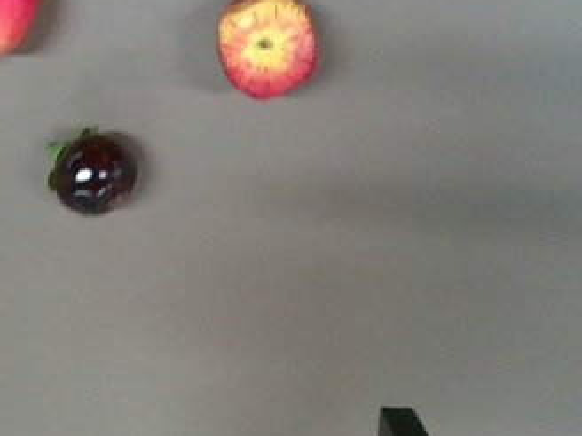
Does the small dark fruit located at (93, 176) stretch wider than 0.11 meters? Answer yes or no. No.
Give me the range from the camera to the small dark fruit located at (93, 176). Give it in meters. 0.482 meters.
